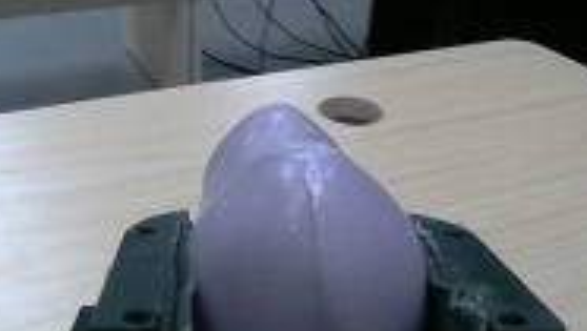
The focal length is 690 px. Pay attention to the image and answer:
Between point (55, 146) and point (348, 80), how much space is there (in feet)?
0.850

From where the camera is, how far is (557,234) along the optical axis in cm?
41.9

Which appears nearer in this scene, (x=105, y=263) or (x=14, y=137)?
(x=105, y=263)

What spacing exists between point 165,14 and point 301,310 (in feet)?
6.659

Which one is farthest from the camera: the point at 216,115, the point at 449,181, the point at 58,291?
the point at 216,115

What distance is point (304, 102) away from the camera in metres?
0.555

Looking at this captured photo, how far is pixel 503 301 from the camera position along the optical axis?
0.080m

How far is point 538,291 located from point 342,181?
1.030 ft

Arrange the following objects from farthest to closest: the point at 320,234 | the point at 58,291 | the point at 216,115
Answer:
the point at 216,115, the point at 58,291, the point at 320,234

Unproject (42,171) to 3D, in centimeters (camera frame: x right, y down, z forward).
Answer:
(-16.1, 0.4, 42.8)

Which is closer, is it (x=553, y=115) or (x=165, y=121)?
(x=165, y=121)

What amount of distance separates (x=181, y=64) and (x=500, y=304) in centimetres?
199.6

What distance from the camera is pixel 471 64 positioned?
0.659 metres

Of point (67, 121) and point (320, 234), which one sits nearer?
point (320, 234)

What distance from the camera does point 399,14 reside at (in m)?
1.754

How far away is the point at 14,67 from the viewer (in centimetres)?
240.3

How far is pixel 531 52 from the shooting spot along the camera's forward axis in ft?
2.296

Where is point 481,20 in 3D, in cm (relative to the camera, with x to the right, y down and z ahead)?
(41.6, -32.2, 160.2)

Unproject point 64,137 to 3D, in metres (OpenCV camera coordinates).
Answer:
(-0.161, -0.020, 0.473)

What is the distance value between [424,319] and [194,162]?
0.379 metres

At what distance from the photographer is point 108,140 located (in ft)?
1.550

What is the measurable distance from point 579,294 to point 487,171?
0.420ft

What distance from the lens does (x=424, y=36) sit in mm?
1755
